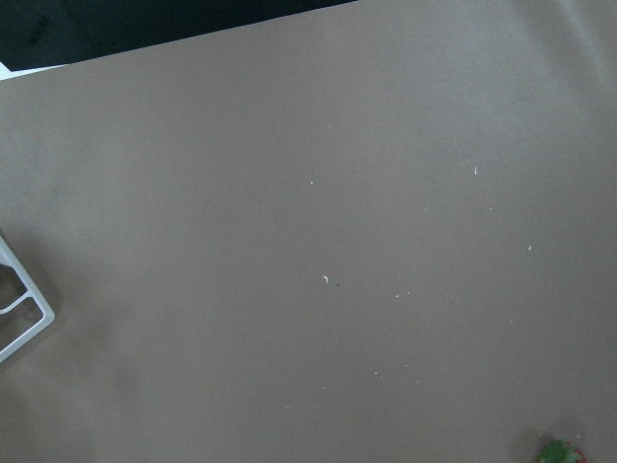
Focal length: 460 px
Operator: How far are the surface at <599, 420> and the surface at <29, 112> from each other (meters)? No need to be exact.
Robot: about 0.56 meters
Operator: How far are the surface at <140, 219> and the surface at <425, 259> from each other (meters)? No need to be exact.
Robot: about 0.25 meters
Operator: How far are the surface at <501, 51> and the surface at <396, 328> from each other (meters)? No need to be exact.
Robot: about 0.29 meters
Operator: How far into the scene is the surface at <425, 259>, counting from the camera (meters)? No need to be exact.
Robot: about 0.39 meters
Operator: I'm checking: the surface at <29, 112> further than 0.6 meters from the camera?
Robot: no
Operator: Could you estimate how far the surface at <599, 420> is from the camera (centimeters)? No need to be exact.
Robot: about 35 centimeters
